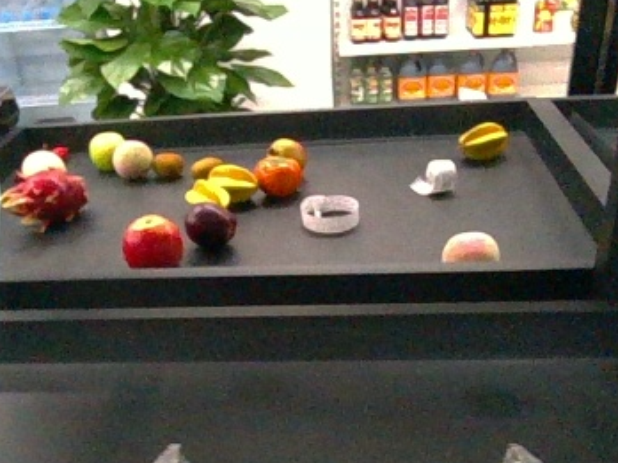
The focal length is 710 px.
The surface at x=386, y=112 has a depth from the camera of 158 centimeters.
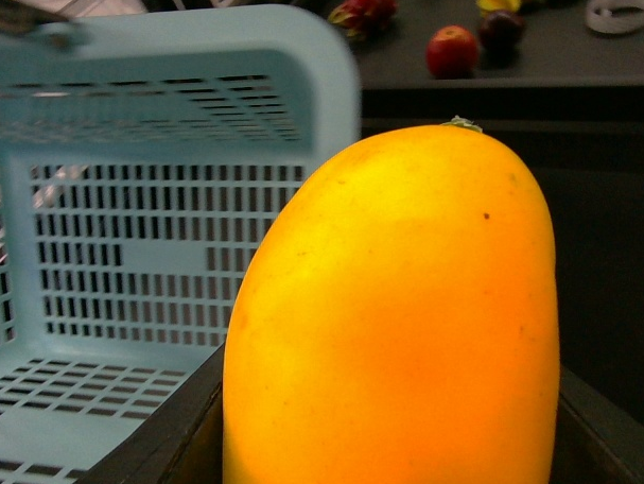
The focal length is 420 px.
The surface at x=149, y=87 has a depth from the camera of 21 centimeters.
